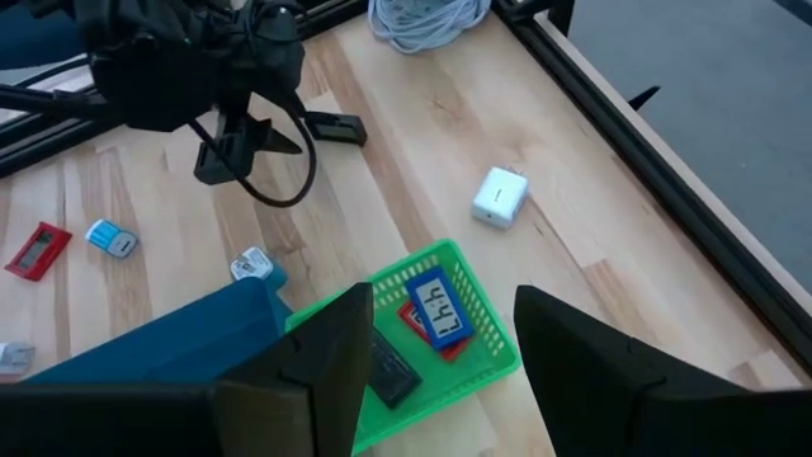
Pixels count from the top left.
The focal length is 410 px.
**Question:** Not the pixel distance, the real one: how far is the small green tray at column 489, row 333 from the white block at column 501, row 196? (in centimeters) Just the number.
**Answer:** 12.5

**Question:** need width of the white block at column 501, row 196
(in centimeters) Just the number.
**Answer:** 4.1

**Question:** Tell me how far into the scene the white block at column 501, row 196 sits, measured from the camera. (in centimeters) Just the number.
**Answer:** 37.7

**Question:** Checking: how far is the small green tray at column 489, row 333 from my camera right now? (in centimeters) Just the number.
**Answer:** 32.7

